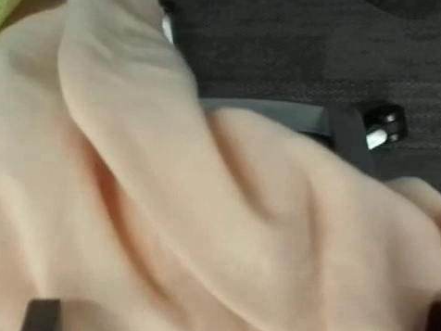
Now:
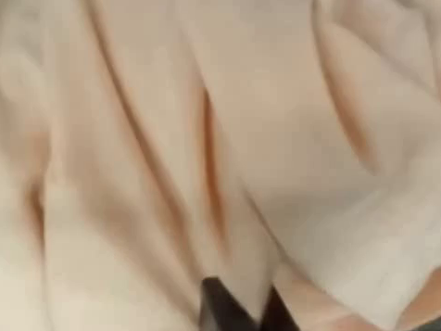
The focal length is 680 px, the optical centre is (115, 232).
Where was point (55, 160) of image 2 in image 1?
out of view
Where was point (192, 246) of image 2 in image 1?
out of view
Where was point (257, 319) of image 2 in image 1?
on the gripper
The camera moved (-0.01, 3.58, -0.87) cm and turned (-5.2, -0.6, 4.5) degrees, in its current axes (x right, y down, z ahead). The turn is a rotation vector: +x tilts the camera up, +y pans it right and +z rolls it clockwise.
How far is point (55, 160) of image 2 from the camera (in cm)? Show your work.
In image 1: out of view, so can't triangulate
Depth by eye ≈ 18.0 cm
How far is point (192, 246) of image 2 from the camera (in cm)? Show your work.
In image 1: out of view, so can't triangulate
Depth by eye ≈ 17.6 cm
